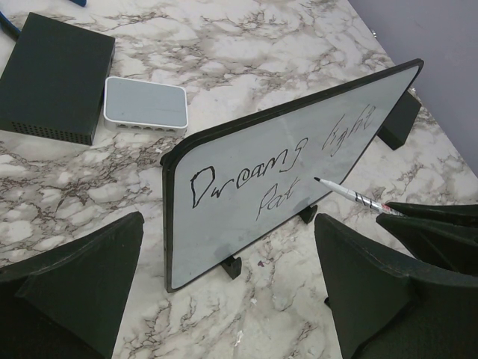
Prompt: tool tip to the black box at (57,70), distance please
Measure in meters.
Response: 0.324 m in a straight line.

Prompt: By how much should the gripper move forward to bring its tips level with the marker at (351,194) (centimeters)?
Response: I'd say 9.5 cm.

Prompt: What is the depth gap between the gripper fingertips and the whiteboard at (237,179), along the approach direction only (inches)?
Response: Around 2.3 in forward.

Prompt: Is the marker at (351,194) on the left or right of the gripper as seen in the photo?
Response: I'd say right.

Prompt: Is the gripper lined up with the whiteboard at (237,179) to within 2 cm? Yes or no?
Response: no

